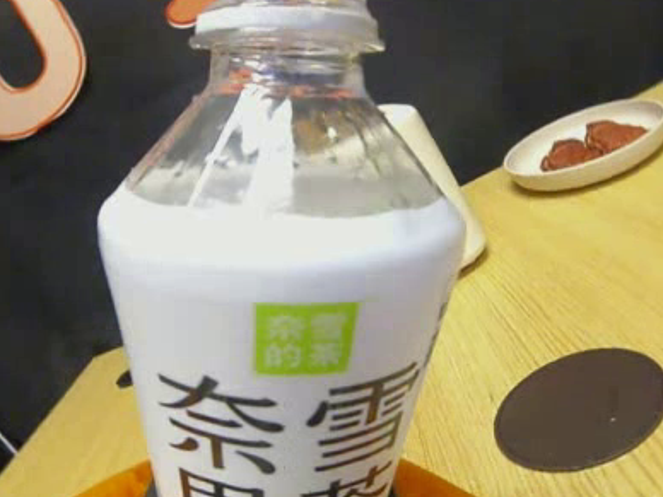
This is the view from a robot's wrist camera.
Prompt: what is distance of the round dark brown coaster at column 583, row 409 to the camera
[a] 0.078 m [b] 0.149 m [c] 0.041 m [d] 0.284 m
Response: d

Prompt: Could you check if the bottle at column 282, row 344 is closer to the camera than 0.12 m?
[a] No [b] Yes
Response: b

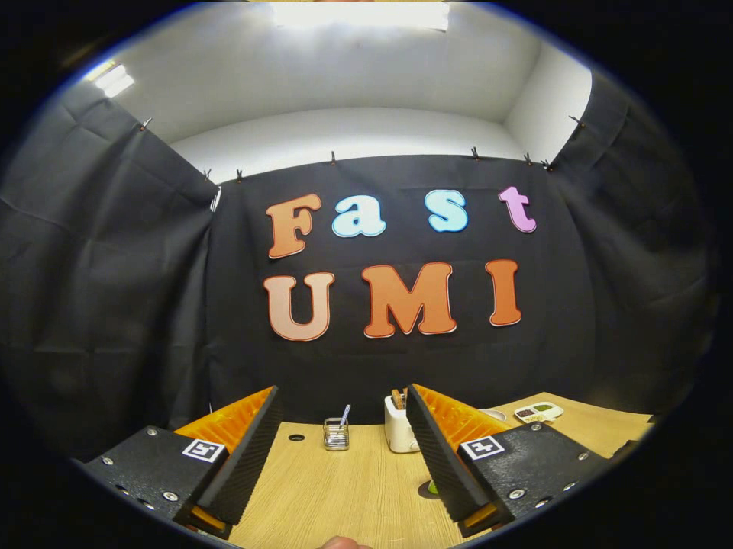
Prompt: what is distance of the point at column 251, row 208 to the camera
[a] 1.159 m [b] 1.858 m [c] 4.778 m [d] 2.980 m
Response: a

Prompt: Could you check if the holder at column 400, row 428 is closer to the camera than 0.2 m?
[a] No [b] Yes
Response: a

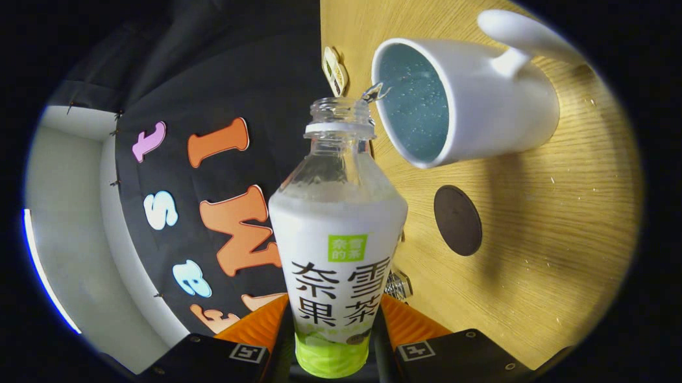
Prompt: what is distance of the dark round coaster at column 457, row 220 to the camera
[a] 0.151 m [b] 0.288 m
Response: b

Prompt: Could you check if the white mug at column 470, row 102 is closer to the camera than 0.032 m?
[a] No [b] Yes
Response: a

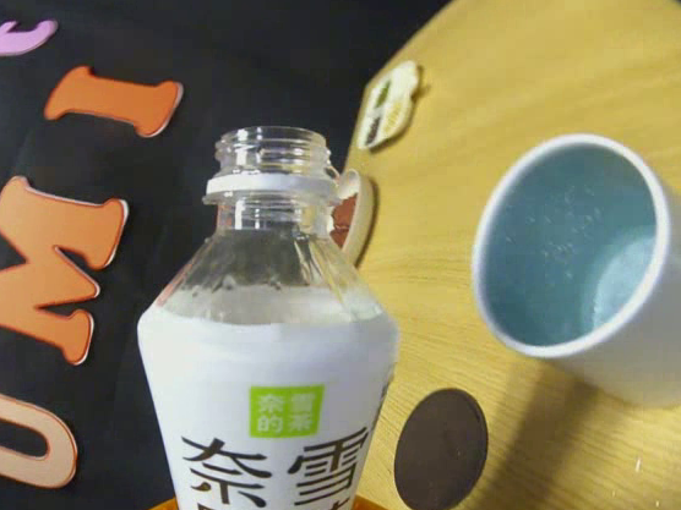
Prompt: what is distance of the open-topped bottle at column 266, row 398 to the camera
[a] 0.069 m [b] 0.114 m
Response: a

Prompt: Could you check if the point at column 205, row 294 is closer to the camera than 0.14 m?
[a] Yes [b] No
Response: a

